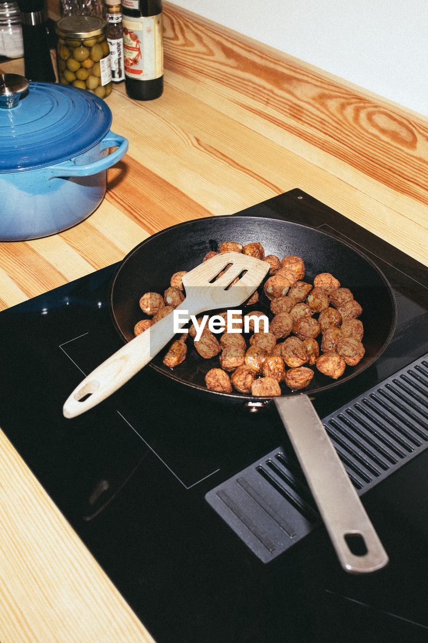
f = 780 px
Measured in 3D, the distance from the glass jar of olives near (84,54) to the frying pan rim near (238,394) is 65 centimetres.
Lengthwise, the jar lid near (80,26) comes in at around 7 centimetres.
Relative to the camera, the jar lid near (80,26) sits at a depth of 110 centimetres.
To grasp the glass jar of olives near (84,54), the gripper must open about 8 centimetres.
The longest side of the glass jar of olives near (84,54) is approximately 12 centimetres.
Judging from the image, the frying pan rim near (238,394) is about 25 centimetres long.
